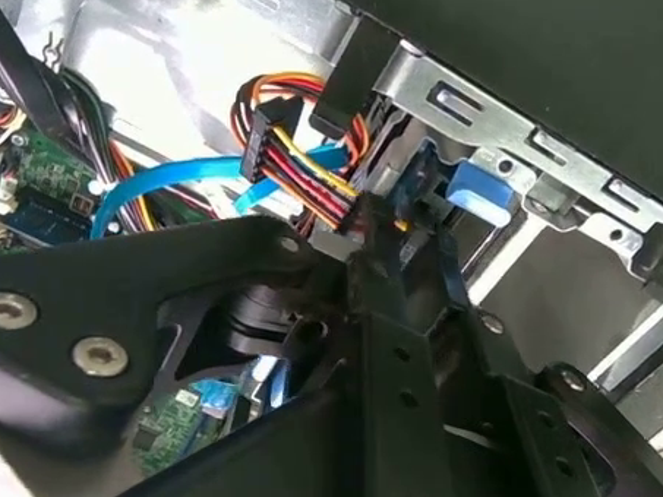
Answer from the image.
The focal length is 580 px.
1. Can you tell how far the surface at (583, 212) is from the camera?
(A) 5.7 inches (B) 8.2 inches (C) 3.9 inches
A
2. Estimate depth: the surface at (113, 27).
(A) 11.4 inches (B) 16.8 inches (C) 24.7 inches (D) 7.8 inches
A
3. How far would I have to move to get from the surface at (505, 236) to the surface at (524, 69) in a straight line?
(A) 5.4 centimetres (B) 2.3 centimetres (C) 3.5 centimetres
A
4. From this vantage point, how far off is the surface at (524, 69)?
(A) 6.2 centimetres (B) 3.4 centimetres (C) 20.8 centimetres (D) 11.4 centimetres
D
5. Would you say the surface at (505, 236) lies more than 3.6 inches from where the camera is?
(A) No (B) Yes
B
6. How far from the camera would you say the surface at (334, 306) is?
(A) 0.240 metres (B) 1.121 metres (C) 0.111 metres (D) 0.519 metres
C
